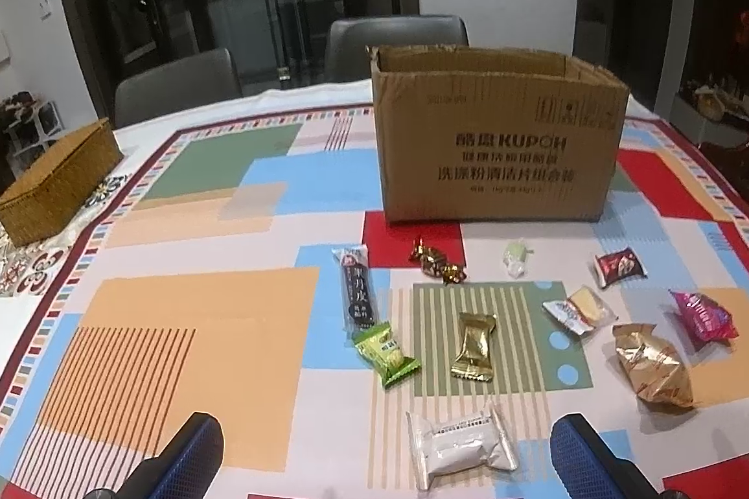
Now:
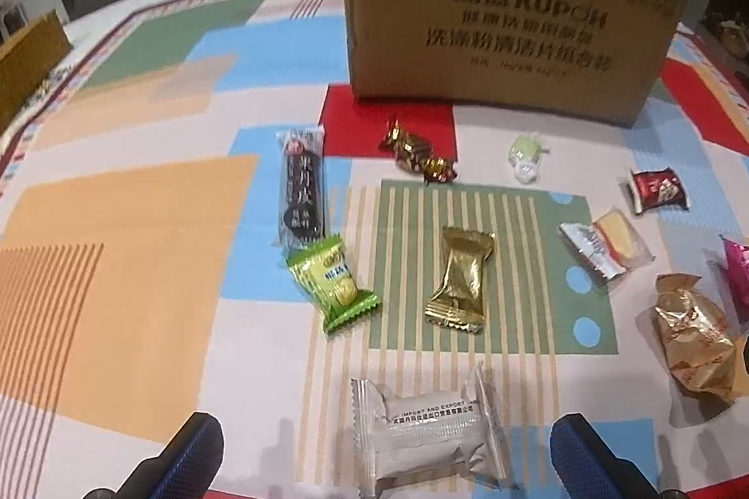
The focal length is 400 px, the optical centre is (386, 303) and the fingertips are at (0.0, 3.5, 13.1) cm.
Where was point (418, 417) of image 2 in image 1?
[453, 428]
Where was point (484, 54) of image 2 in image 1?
[480, 182]
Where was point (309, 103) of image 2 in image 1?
[352, 226]
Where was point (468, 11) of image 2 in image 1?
[466, 152]
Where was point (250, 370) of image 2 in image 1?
[330, 415]
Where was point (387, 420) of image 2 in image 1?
[432, 433]
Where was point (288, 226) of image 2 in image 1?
[352, 317]
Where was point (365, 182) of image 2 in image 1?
[401, 285]
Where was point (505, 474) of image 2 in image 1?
[515, 465]
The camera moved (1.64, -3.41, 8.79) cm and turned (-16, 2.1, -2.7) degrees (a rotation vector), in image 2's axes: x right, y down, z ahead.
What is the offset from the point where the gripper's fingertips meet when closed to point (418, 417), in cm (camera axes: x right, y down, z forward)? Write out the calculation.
Same point in image 1: (453, 428)
Lens distortion: small
Without the rotation = (453, 428) rotated by (16, -2.1, 2.7) degrees = (432, 315)
Shift in y = 315 − 417 = -102 px
Pixels from centre = 315 − 303 = 12 px
Depth = (focal length × move down − pixels from centre × move ahead) / shift = (400 × (-3.41) − 12 × 8.79) / (-102) = (-1364 − 105.48) / (-102) = -1469.48 / (-102) = 14.4 cm
Right of the camera = (x − centre x) × depth / focal length = (418 − 386) × 14.4 / 400 = 1.2 cm
Down from the camera = (y − centre y) × depth / focal length = (417 − 303) × 14.4 / 400 = 4.1 cm
From the fingertips = (right, down, depth) − fingertips = (1.2, 4.1, 14.4) − (0.0, 3.5, 13.1) = (1.2, 0.6, 1.3) cm
Would the fingertips close on that exact spot? maybe
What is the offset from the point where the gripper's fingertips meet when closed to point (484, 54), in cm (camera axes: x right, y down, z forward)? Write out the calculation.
Same point in image 1: (480, 182)
Lens distortion: too large to triangulate
Depth by eye ≈ 22.6 cm
Right of the camera ≈ 6.6 cm
Down from the camera ≈ -16.8 cm
From the fingertips = (right, down, depth) − fingertips = (6.6, -16.8, 22.6) − (0.0, 3.5, 13.1) = (6.6, -20.3, 9.5) cm
Would the fingertips close on that exact spot? no
